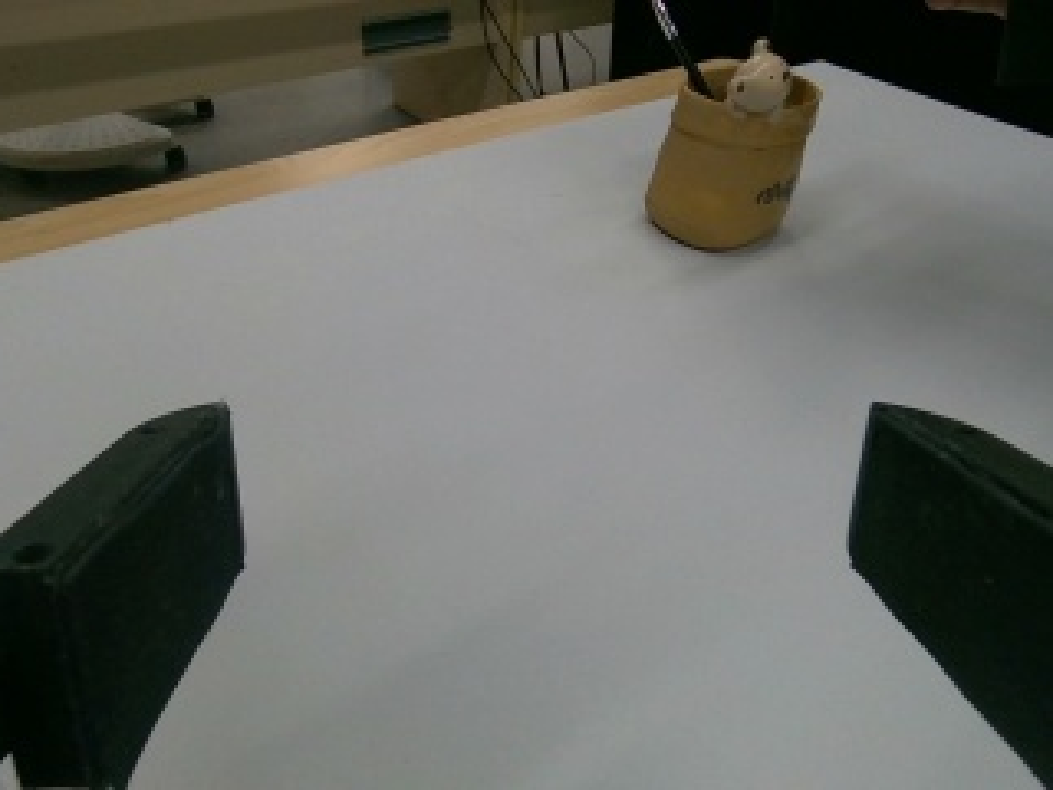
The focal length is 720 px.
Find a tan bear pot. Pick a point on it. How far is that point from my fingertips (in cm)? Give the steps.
Where the fingertips would meet: at (532, 440), depth ≈ 11.4 cm
Tan bear pot: at (725, 179), depth ≈ 37.4 cm
Forward = object depth − fingertip depth = 37.4 − 11.4 = 26.0 cm
Right of the fingertips ≈ 12.4 cm
Down from the fingertips ≈ -12.0 cm
Distance = √(forward² + right² + down²) = √(26.0² + 12.4² + (-12.0)²) = 31.2 cm
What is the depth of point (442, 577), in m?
0.238
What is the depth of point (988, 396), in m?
0.311
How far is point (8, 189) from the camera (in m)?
1.771
